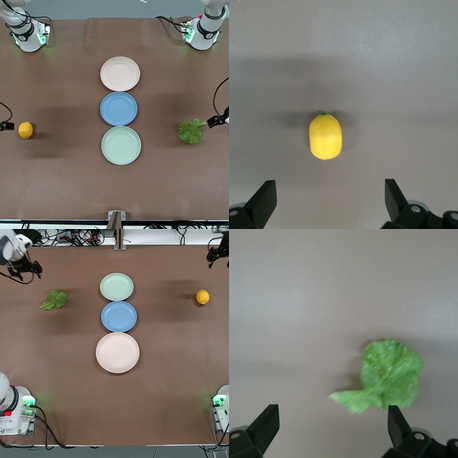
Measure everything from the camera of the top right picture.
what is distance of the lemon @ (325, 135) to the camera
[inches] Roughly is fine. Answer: 12 in.
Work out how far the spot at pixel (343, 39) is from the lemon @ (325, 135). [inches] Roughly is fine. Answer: 7 in.
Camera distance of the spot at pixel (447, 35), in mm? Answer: 320 mm.
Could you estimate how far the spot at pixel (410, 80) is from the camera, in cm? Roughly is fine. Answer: 34 cm.
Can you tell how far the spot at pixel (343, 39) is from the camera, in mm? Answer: 321 mm.
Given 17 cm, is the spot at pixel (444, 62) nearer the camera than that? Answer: No.
